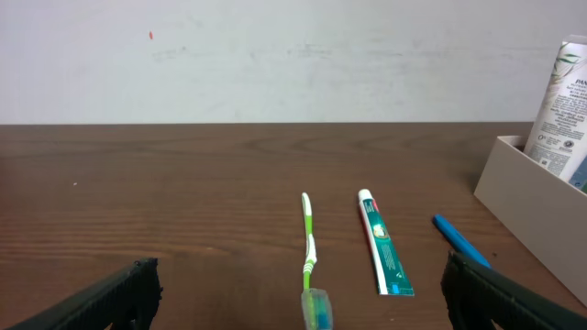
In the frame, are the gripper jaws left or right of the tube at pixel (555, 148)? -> left
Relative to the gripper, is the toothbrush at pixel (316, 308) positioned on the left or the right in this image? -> right
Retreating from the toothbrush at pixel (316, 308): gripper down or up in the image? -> up
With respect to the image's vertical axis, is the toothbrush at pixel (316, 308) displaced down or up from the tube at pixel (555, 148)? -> down
